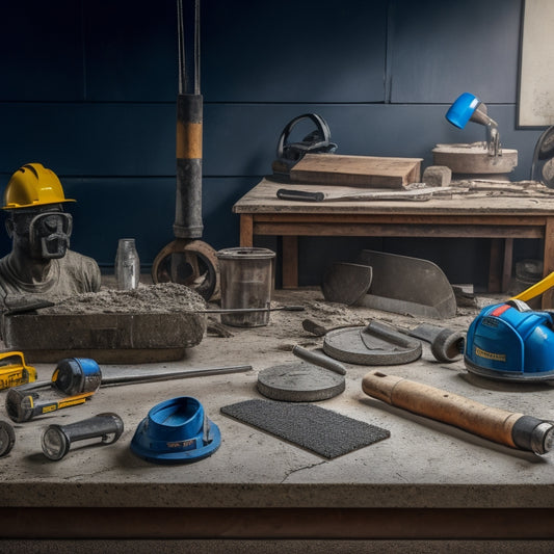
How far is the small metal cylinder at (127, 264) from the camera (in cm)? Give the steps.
Opposite edges: (127, 238), (127, 290)
Real size ≈ 27.2 cm
Size in pixels = 290 − 238 = 52 px
Focal length ≈ 720 px
Depth = focal length × real size ÷ size in pixels = 720 × 27.2 ÷ 52 = 376.6 cm
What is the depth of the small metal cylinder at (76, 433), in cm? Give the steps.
Opposite edges: (41, 445), (124, 426)
Real size ≈ 20.8 cm
Size in pixels = √((124 − 41)² + (445 − 426)²) = 85 px
Depth = focal length × real size ÷ size in pixels = 720 × 20.8 ÷ 85 = 176.2 cm
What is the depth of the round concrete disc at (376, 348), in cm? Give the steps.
Opposite edges: (323, 341), (422, 355)
Real size ≈ 36.0 cm
Size in pixels = √((422 − 323)² + (355 − 341)²) = 100 px
Depth = focal length × real size ÷ size in pixels = 720 × 36.0 ÷ 100 = 259.2 cm
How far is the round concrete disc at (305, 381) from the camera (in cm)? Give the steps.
Opposite edges: (256, 382), (345, 382)
Real size ≈ 27.3 cm
Size in pixels = 345 − 256 = 89 px
Depth = focal length × real size ÷ size in pixels = 720 × 27.3 ÷ 89 = 220.9 cm
